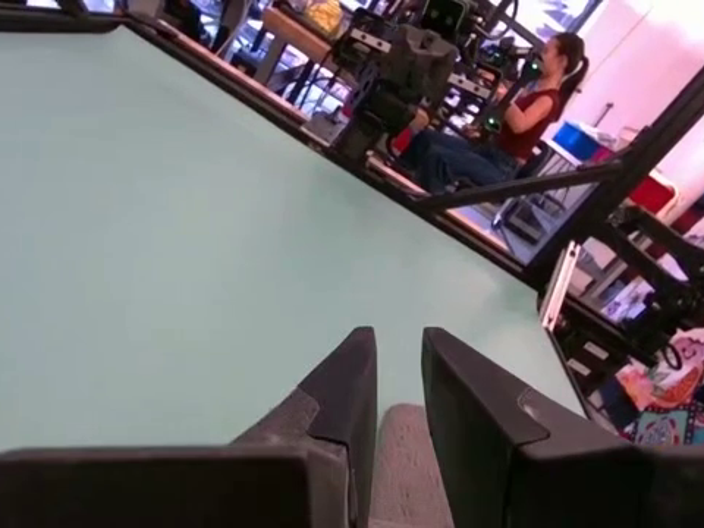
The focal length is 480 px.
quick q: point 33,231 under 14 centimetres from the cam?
no
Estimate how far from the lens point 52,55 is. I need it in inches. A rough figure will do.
19 inches
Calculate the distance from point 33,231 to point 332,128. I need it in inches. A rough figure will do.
21 inches
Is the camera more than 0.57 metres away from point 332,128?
yes
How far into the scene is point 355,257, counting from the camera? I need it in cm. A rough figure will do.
51 centimetres
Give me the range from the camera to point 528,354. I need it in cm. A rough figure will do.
57 centimetres
